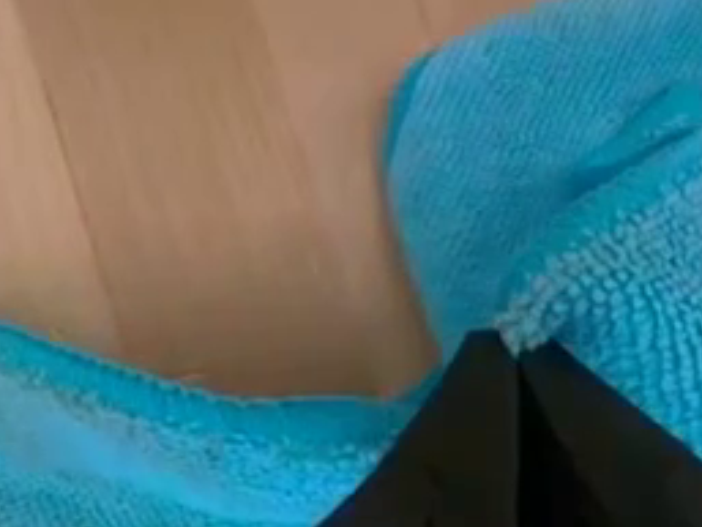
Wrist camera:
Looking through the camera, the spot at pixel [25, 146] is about 19 cm away.
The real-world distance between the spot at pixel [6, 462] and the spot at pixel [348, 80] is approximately 10 cm.
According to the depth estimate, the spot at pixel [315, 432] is 17 cm from the camera.
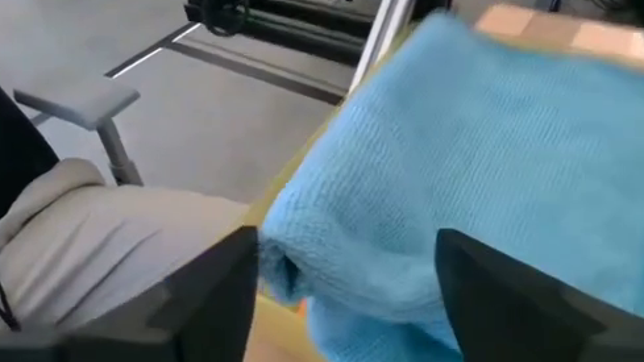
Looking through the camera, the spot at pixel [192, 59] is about 180 cm away.
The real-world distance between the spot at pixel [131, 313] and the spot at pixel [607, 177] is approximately 20 cm.
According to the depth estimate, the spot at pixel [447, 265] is 10 cm from the camera.
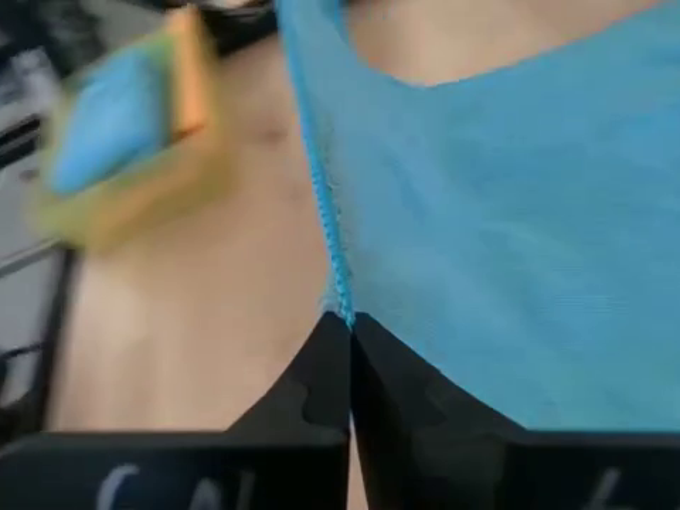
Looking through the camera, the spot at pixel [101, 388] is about 33 cm away.
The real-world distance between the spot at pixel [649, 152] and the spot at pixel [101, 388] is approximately 40 cm.
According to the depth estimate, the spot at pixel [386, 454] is 7 cm from the camera.
